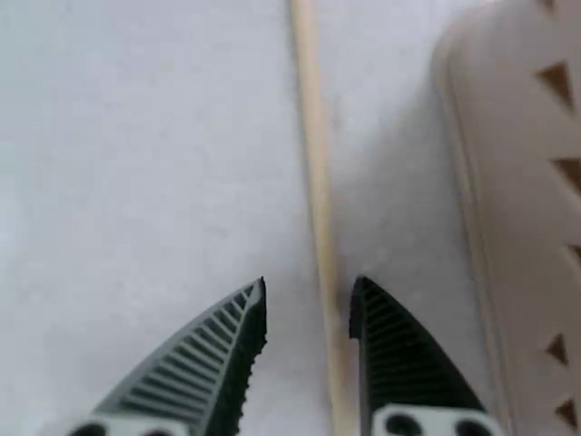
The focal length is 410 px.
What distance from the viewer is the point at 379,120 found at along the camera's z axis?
12.4 centimetres

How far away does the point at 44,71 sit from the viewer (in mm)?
130

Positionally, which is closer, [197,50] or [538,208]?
[538,208]

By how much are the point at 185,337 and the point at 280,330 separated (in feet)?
0.123

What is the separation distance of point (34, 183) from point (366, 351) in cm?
11.4

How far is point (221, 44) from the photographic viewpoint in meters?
0.125

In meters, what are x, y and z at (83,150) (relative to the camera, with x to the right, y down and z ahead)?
(-0.066, -0.022, 0.130)

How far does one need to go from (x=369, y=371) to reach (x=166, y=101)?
3.81 inches

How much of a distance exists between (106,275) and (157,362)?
0.052m

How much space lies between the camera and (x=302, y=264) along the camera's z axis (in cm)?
12.7

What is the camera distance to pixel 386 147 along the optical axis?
0.408 ft

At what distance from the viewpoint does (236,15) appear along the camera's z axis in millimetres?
124

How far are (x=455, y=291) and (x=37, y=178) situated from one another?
136 mm

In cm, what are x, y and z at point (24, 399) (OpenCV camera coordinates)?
(-9.0, 6.1, 13.8)

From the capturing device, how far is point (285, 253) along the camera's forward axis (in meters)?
0.127

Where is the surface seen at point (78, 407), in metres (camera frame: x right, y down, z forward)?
(-0.071, 0.063, 0.138)

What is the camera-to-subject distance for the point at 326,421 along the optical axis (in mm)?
132

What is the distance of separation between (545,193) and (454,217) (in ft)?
0.135

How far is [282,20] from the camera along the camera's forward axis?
12.3cm

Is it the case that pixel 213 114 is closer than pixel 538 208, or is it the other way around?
pixel 538 208
